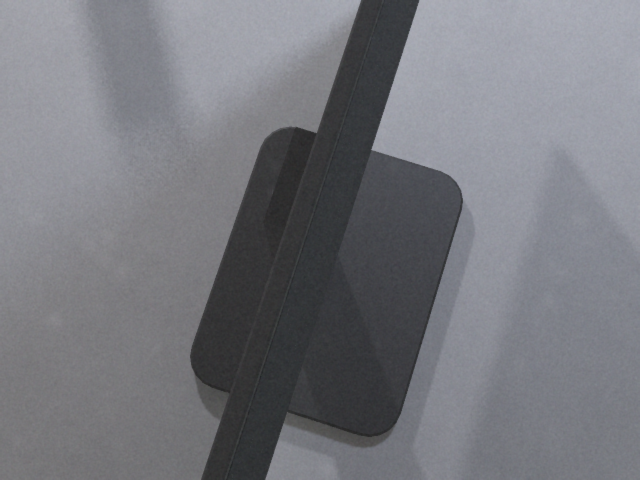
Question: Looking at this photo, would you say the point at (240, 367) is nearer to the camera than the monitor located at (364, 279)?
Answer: yes

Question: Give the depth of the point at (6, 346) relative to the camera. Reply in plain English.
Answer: Maybe 807 mm.

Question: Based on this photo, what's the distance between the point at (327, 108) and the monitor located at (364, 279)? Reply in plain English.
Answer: Best guess: 422 mm.

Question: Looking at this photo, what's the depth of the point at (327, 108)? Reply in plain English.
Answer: The camera is 396 mm from the point at (327, 108).

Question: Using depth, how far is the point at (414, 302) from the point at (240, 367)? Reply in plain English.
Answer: The distance is about 441 mm.

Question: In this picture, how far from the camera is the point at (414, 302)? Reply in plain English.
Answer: Approximately 804 mm.

